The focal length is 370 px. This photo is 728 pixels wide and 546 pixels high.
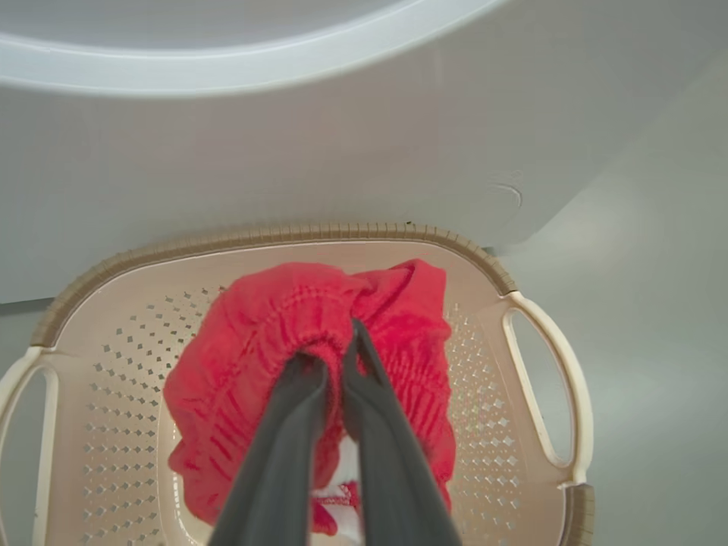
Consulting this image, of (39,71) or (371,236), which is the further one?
(371,236)

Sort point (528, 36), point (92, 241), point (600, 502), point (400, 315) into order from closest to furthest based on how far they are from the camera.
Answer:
point (400, 315) → point (528, 36) → point (92, 241) → point (600, 502)

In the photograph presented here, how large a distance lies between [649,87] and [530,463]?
222mm

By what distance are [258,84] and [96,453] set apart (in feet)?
0.742

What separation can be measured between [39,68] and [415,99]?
0.536 feet

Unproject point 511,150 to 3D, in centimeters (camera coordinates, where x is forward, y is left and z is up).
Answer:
(24.3, -9.5, 7.8)

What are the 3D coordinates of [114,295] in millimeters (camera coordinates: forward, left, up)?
(205, 144, -13)

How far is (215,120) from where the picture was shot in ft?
0.550

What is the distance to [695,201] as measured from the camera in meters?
0.516

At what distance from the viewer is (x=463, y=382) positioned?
26.1cm

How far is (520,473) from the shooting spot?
0.210 m

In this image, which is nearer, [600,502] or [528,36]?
[528,36]

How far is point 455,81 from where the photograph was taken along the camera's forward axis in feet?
0.590

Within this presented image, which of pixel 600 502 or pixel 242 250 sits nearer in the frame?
pixel 242 250

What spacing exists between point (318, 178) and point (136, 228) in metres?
0.117

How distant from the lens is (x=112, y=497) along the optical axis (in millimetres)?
212

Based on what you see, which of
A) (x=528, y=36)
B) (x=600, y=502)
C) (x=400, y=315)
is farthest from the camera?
(x=600, y=502)

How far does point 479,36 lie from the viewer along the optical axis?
0.160 m

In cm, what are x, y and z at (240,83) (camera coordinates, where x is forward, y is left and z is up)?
(15.8, 5.4, 8.3)

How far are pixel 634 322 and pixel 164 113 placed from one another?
45.9 cm

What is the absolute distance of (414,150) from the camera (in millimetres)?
220

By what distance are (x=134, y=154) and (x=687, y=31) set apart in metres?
0.279

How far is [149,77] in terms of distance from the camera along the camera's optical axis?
14.9 centimetres
